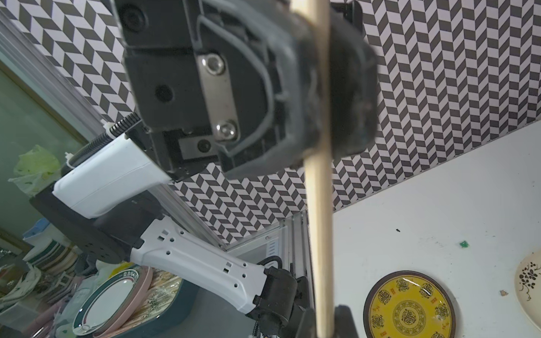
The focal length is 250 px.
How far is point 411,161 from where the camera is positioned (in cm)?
62.6

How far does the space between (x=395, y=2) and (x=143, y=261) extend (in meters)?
0.592

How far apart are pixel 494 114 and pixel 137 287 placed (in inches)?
40.34

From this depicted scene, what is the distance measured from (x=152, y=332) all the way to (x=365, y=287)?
0.539 metres

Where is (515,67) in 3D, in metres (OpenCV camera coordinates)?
(0.563, -0.222, 0.499)

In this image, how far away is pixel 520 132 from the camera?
21.31 inches

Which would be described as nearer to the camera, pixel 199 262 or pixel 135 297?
pixel 199 262

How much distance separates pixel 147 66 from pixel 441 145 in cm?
69.7

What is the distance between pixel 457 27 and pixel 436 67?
0.077 meters

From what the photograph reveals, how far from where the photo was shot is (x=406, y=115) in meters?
0.566

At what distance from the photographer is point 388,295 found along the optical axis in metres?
0.429

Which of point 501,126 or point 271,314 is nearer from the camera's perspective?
point 271,314

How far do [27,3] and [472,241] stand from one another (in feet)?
2.899

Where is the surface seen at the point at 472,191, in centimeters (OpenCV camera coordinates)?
(45.2, 4.6, 49.5)

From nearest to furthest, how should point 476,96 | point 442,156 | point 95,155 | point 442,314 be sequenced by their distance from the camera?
1. point 95,155
2. point 442,314
3. point 476,96
4. point 442,156

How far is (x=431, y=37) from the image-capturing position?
0.482 metres

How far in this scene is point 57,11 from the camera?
52.2cm

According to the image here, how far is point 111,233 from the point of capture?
0.365m

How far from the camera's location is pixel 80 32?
535 millimetres

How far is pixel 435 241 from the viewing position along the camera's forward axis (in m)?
0.461

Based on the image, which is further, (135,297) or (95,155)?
(135,297)

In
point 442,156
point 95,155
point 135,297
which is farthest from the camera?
point 135,297

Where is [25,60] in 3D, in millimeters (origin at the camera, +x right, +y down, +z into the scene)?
(-427, -179, 545)
